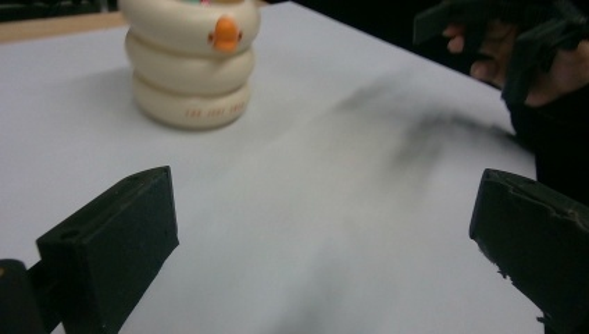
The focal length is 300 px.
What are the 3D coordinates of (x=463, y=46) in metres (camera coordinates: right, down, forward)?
(0.171, -0.122, 0.303)

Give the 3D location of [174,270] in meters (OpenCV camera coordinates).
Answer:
(-0.067, 0.058, 0.169)

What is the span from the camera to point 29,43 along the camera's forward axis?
0.30m

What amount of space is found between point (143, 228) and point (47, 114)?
234mm

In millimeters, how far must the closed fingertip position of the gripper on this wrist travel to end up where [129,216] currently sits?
66

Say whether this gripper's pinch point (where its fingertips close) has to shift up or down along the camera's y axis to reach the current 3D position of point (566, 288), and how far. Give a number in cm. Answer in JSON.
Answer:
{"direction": "down", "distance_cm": 1.8}

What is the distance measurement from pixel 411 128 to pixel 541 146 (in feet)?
0.56

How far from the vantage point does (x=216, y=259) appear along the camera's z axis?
0.18m

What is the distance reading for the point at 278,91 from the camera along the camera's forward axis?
0.34 meters

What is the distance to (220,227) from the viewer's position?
196mm

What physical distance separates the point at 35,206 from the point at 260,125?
6.94 inches

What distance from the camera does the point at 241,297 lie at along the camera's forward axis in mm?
166

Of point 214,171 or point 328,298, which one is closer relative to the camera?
point 328,298

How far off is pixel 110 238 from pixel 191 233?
13.2 centimetres

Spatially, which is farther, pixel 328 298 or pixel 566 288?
pixel 328 298

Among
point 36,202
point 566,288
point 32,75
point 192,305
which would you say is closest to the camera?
point 566,288

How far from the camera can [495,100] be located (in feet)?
1.56

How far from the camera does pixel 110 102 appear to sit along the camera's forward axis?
0.866 ft

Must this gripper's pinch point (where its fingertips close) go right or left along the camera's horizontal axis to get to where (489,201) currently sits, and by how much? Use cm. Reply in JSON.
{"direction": "right", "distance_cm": 4.2}

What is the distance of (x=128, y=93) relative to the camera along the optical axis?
0.28m

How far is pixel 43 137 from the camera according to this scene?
218 millimetres

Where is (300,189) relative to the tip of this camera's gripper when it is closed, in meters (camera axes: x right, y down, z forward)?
(-0.005, 0.010, 0.124)

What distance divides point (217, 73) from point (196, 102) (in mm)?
29

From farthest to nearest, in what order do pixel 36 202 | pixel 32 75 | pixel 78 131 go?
pixel 32 75
pixel 78 131
pixel 36 202

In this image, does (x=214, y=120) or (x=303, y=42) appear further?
(x=303, y=42)

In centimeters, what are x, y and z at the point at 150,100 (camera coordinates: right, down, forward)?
(-11.1, -5.1, 23.3)

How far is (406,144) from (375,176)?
7.8 cm
